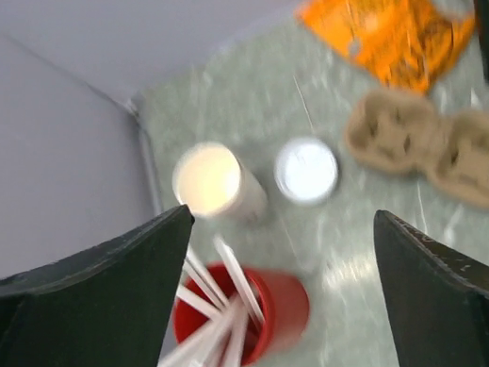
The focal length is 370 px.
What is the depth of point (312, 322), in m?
0.485
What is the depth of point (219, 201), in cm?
43.5
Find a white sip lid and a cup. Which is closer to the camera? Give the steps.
White sip lid: pixel (306, 172), depth ≈ 53.6 cm
Cup: pixel (218, 188), depth ≈ 44.1 cm
Compare the depths: 44.1 < 53.6
Closer to the camera: cup
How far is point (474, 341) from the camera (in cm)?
6.5
